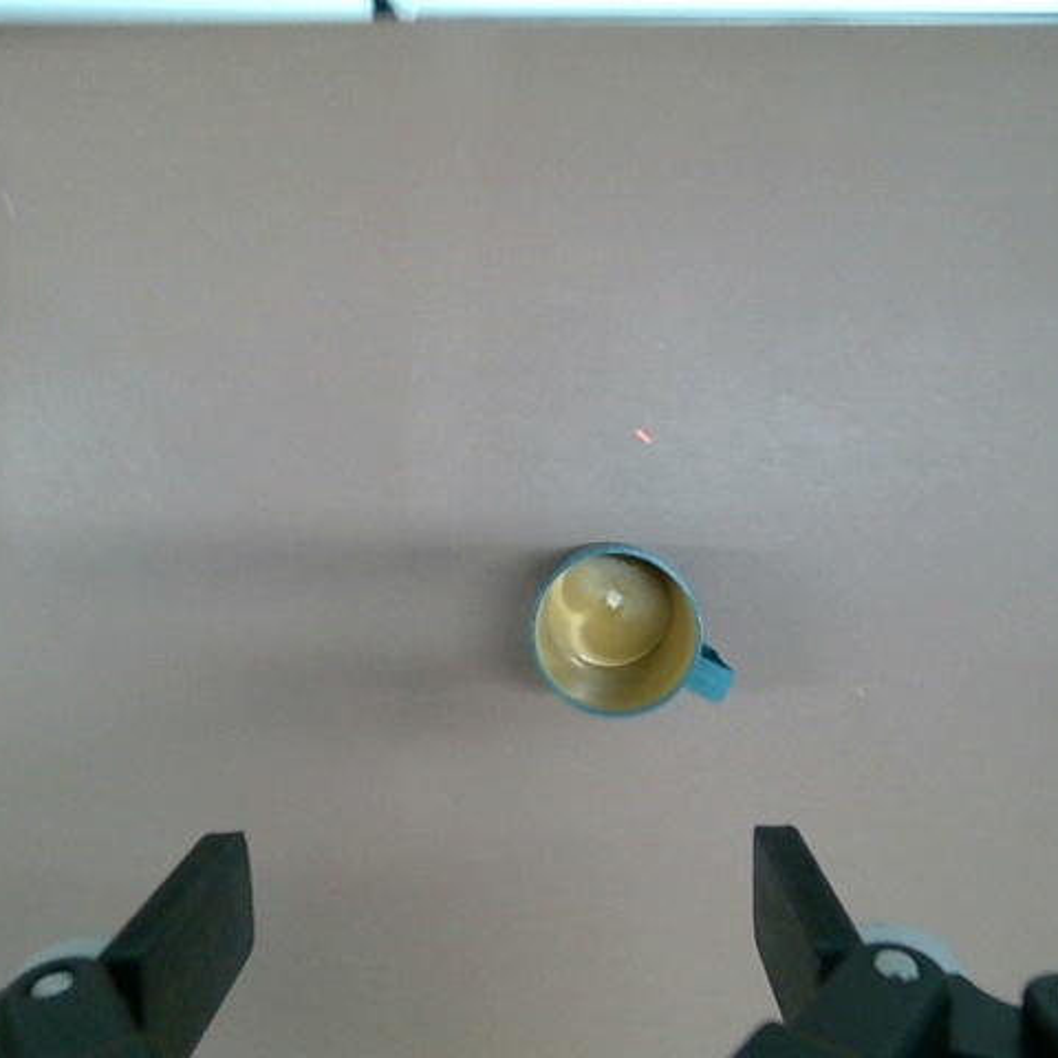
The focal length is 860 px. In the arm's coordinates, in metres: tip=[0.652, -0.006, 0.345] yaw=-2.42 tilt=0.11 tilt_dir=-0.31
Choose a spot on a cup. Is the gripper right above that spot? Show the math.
Cup: at (613, 631)
Where the gripper would land: (566, 623)
Offset right in the picture ≈ 0.027 m
Offset up in the picture ≈ -0.005 m
Picture right, in the arm's axes = (cos(yaw), sin(yaw)) = (cos(-2.42), sin(-2.42)) = (-0.751, -0.661)
Picture up, in the arm's axes = (-sin(yaw), cos(yaw)) = (0.661, -0.751)
Move = offset right × picture right + offset up × picture up = 0.027 × (-0.751, -0.661) + (-0.005) × (0.661, -0.751) = (-0.024, -0.014) m
New position = tip + move = (0.652, -0.006) + (-0.024, -0.014) = (0.628, -0.020) m
Distance to move = √((-0.024)² + (-0.014)²) = 0.028 m
Lined up (within 0.02 m)? 0.028 ≥ 0.02, so no
